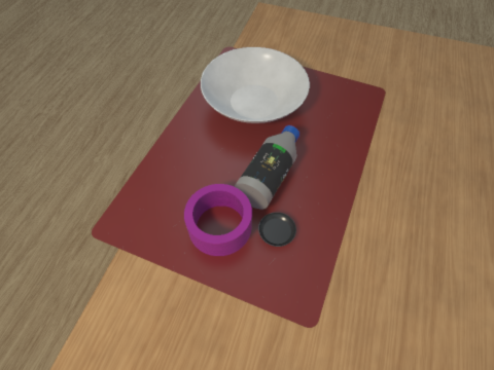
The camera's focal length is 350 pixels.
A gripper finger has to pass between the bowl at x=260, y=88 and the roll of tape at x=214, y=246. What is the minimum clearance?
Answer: 13 centimeters
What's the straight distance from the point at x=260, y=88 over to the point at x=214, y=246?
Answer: 37 centimeters
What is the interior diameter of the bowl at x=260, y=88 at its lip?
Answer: 20 centimeters
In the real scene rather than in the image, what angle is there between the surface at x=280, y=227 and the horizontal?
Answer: 0 degrees
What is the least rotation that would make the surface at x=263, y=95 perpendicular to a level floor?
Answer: 90 degrees
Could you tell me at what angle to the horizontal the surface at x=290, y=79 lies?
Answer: 42 degrees
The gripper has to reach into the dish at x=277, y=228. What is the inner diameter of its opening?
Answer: 6 centimeters
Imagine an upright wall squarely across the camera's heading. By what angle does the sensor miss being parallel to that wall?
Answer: 57 degrees
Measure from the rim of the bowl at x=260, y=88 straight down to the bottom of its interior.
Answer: 5 centimeters
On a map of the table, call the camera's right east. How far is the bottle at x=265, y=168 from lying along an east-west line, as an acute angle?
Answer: 61 degrees
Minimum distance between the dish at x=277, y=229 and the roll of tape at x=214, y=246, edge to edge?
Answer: 1 centimeter
